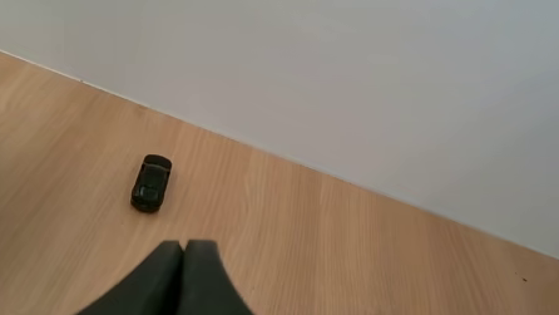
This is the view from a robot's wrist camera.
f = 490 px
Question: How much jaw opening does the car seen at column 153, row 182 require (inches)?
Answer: roughly 1.1 in

